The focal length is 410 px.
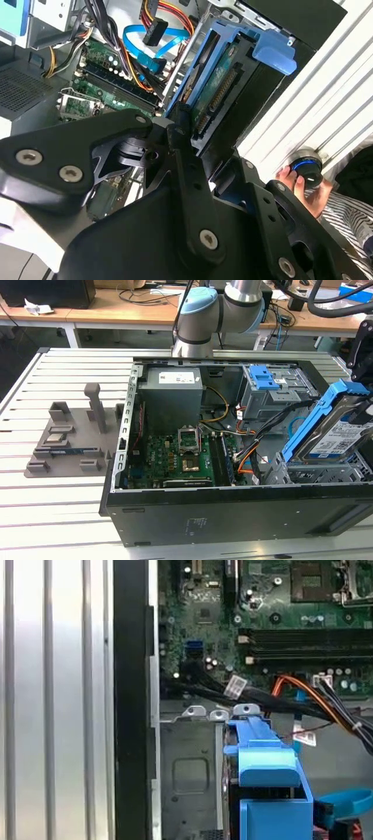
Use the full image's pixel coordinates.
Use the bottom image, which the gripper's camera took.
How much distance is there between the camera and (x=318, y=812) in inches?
8.67

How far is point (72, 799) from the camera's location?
433 mm

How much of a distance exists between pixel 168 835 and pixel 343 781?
18.7cm

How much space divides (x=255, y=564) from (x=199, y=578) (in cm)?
5.9

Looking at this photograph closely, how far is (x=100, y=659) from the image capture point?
1.434 feet

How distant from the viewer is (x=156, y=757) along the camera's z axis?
25.9 centimetres

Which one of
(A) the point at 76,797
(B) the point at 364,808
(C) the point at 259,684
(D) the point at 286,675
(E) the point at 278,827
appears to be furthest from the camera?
(A) the point at 76,797

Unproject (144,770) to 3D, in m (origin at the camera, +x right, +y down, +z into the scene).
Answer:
(-0.025, 0.043, 0.253)

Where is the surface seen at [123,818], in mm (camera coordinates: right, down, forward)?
(-37, 71, 251)

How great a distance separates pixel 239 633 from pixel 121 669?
0.17m

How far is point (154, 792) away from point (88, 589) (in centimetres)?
26.7

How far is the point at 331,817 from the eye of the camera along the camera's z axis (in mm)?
213

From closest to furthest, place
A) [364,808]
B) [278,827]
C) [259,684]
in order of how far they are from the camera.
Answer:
[278,827], [364,808], [259,684]

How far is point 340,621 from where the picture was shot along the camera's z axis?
1.319ft

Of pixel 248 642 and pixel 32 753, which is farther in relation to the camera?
pixel 32 753

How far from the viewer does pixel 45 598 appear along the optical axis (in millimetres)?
444

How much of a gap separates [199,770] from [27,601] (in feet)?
0.82

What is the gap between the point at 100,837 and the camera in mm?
430

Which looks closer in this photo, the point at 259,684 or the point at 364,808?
the point at 364,808

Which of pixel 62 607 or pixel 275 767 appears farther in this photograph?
pixel 62 607

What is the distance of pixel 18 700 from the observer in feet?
1.45

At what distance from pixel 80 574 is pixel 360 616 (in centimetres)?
29.4

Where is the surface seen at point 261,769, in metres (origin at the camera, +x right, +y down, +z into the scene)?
(0.020, 0.018, 0.108)
